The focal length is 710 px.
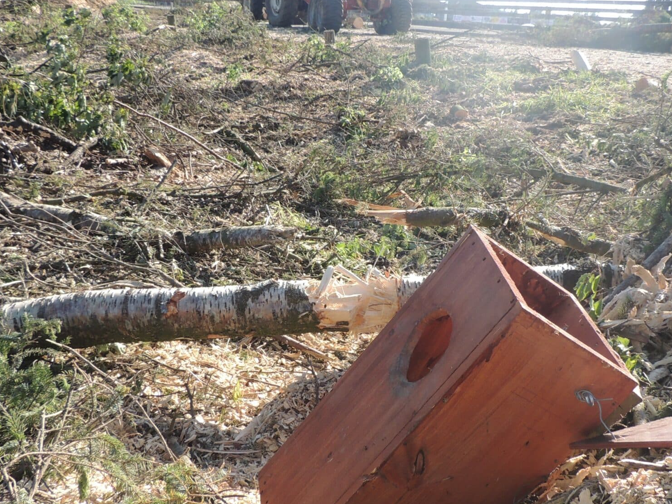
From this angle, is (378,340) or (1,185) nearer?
(378,340)

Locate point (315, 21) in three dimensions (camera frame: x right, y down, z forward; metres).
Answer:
(-0.61, -6.75, 21.00)

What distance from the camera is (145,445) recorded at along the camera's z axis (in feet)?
11.0

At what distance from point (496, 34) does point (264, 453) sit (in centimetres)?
2430

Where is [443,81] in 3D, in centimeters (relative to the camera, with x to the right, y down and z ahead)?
(189, -299, 1254)

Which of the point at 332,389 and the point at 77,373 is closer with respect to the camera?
the point at 332,389

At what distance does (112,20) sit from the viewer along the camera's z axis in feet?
45.3

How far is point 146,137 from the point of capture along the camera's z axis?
303 inches

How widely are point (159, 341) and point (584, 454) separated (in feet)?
8.16

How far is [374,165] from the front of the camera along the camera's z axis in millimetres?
7276

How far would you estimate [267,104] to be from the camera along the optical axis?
10.4 metres

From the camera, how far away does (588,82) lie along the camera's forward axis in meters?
12.3

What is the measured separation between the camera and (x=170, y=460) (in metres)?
3.28

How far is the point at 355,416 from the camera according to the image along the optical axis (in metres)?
2.19

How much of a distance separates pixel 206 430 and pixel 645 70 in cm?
1399

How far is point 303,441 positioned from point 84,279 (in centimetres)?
270

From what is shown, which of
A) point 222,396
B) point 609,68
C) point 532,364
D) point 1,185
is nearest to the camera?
point 532,364

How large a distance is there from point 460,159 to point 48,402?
203 inches

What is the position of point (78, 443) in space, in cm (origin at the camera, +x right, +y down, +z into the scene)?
(-113, 85, 308)

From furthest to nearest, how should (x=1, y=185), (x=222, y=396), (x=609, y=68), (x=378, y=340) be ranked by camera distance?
1. (x=609, y=68)
2. (x=1, y=185)
3. (x=222, y=396)
4. (x=378, y=340)

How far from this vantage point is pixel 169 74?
9.21 metres

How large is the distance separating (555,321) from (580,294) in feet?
4.68

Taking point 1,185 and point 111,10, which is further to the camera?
point 111,10
